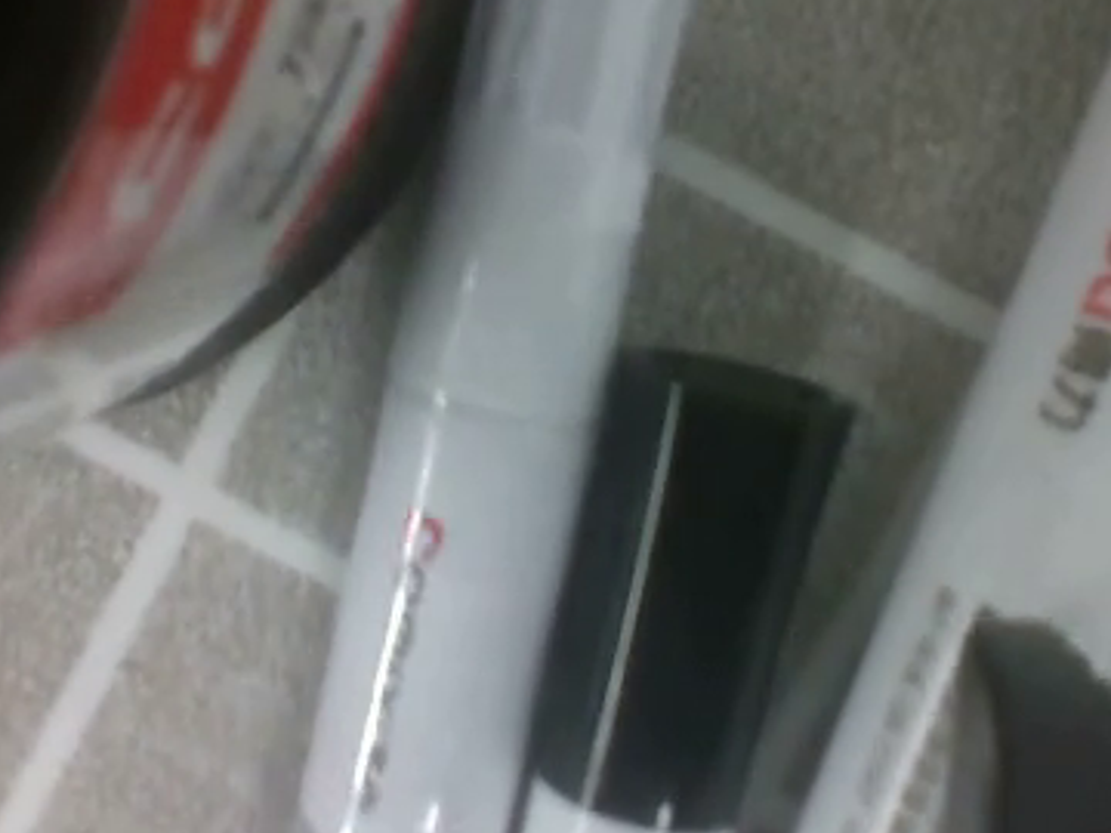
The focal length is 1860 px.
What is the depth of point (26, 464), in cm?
13.5
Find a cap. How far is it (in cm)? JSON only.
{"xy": [714, 455], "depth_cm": 11.9}
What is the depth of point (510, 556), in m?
0.122
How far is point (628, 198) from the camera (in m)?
0.119
